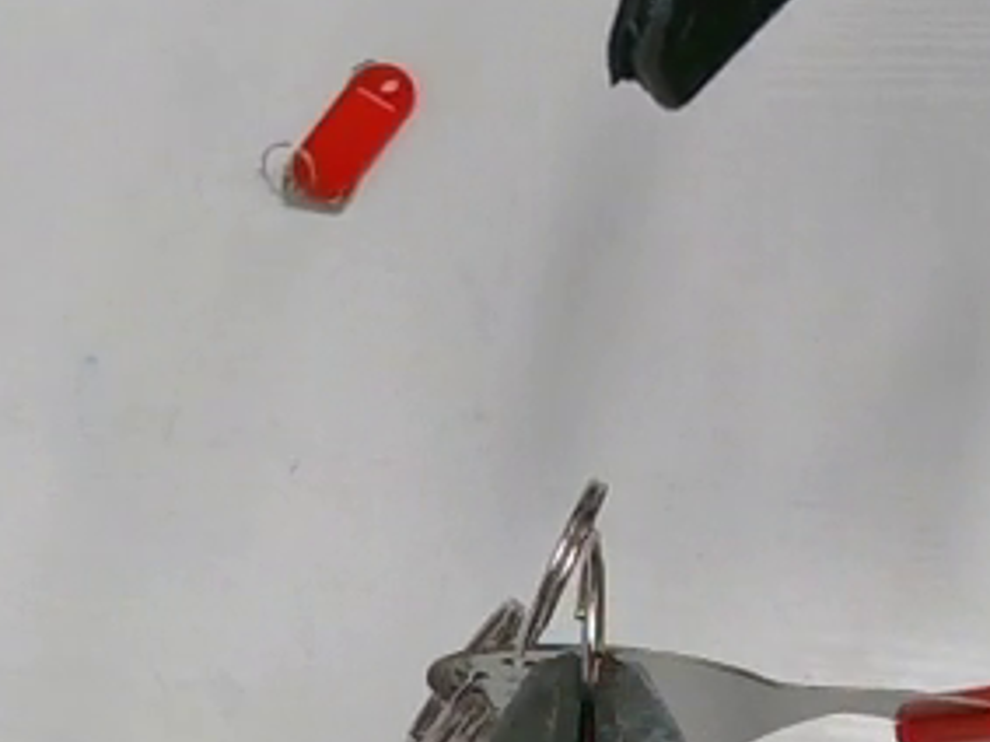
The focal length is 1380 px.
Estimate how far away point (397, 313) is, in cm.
40.2
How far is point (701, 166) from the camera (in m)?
0.395
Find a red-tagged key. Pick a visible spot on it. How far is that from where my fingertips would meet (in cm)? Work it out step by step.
Where the fingertips would meet: pixel (586, 691), depth ≈ 14.9 cm
Red-tagged key: pixel (351, 131), depth ≈ 41.4 cm
Forward = object depth - fingertip depth = 41.4 - 14.9 = 26.5 cm
Right of the fingertips ≈ -7.4 cm
Down from the fingertips ≈ -13.8 cm
Distance = sqrt(forward^2 + right^2 + down^2) = sqrt(26.5^2 + (-7.4)^2 + (-13.8)^2) = 30.8 cm
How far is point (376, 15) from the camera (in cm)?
43.2
